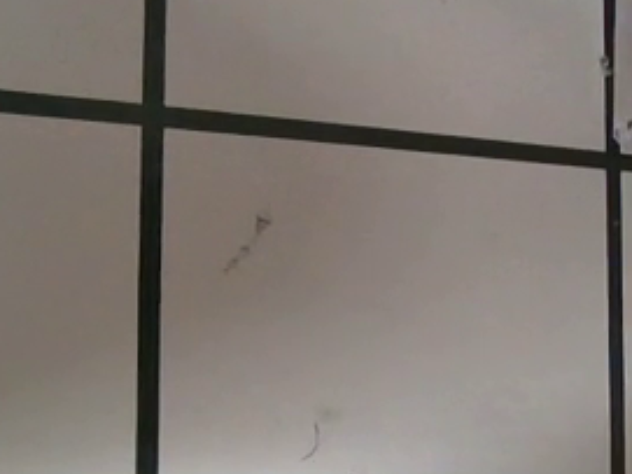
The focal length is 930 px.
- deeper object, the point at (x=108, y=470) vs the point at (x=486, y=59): point at (x=486, y=59)
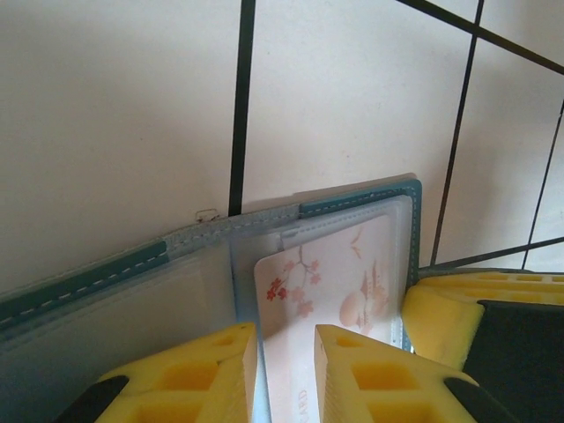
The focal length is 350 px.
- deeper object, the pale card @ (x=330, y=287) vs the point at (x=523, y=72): point at (x=523, y=72)
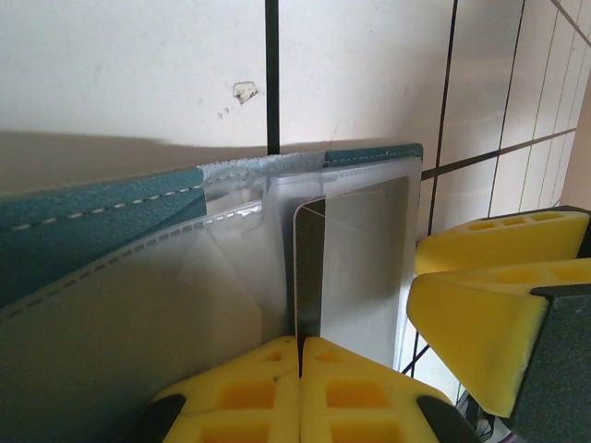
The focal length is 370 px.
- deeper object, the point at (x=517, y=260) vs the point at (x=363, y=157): point at (x=517, y=260)
